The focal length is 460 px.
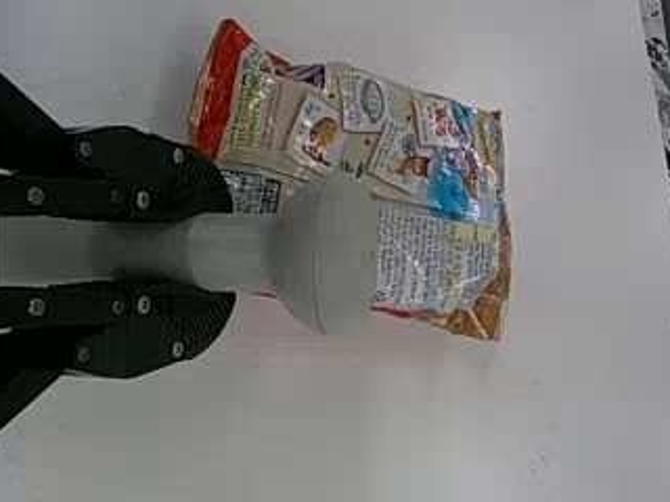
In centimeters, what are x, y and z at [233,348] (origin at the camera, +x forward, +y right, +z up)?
(26.3, -5.7, -5.5)

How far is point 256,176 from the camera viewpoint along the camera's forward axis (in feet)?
0.79

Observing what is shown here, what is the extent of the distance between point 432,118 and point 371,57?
3.63 inches

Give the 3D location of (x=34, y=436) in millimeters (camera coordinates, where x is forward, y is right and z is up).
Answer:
(222, -138, -86)

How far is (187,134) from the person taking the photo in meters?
0.26

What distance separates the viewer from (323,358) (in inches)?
11.03

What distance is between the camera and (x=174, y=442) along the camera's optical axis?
0.796 ft

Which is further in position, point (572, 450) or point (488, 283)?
point (572, 450)

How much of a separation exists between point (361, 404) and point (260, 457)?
66 millimetres

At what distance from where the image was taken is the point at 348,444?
275mm

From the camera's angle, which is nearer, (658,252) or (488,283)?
(488,283)

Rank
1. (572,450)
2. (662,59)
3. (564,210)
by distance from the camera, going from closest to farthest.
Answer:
1. (572,450)
2. (564,210)
3. (662,59)

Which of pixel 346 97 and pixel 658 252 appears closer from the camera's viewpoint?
pixel 346 97

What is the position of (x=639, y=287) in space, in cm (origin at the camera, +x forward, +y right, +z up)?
(39.9, 28.4, -3.4)

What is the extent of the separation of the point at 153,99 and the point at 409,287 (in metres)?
0.18

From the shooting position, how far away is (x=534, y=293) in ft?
1.16

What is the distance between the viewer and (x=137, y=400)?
24.0 centimetres

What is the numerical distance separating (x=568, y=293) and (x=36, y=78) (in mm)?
392

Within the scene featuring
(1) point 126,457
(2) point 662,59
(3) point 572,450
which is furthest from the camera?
(2) point 662,59

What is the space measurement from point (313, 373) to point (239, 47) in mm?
192

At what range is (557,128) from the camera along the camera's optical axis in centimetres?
40.5

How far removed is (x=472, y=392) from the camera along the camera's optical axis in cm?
31.2

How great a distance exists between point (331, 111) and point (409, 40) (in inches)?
5.94
